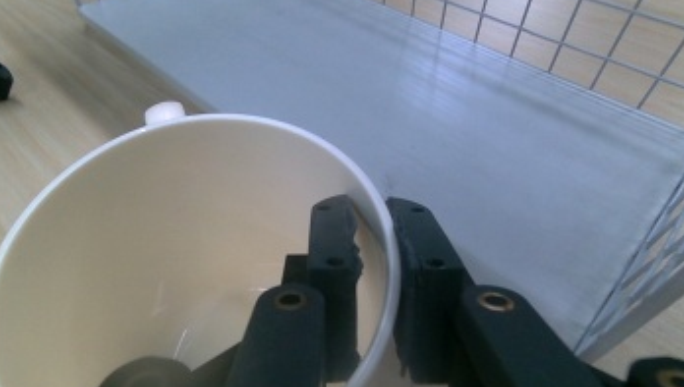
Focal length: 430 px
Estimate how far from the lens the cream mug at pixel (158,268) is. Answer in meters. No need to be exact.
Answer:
0.16
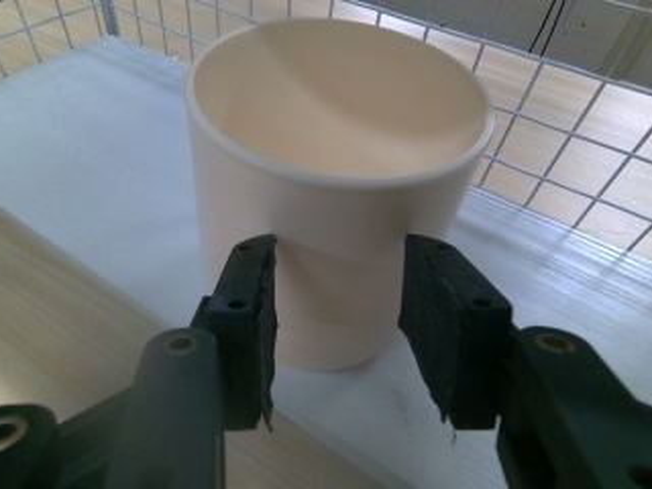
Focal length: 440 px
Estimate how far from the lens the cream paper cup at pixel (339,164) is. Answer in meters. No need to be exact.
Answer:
0.18
